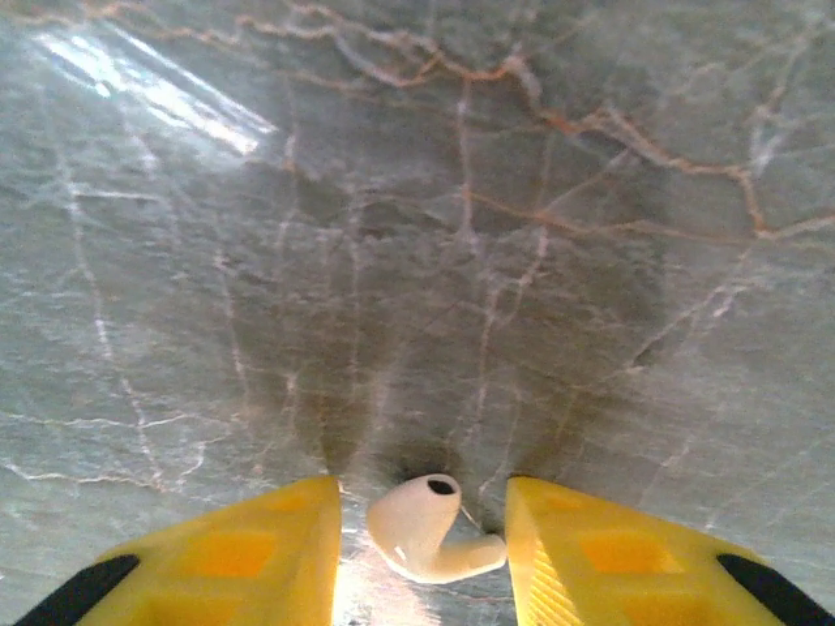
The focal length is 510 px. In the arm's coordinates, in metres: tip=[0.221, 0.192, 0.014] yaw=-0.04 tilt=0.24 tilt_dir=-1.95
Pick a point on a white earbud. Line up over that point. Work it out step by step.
White earbud: at (410, 521)
Spot straight below the gripper: (424, 500)
Gap right in the picture ≈ -0.001 m
Gap up in the picture ≈ 0.009 m, after correcting for the viewing angle (in raw pixels, the point is below the landing spot)
Picture right, in the arm's axes = (cos(yaw), sin(yaw)) = (cos(-0.04), sin(-0.04)) = (0.999, -0.040)
Picture up, in the arm's axes = (-sin(yaw), cos(yaw)) = (0.040, 0.999)
Move = gap right * picture right + gap up * picture up = -0.001 * (0.999, -0.040) + 0.009 * (0.040, 0.999) = (-0.001, 0.009) m
Goal = tip + move = (0.221, 0.192) + (-0.001, 0.009) = (0.220, 0.201) m
Length of the move = sqrt((-0.001)^2 + 0.009^2) = 0.009 m
Lined up before moving (within 0.02 m)? 0.009 < 0.02, so yes
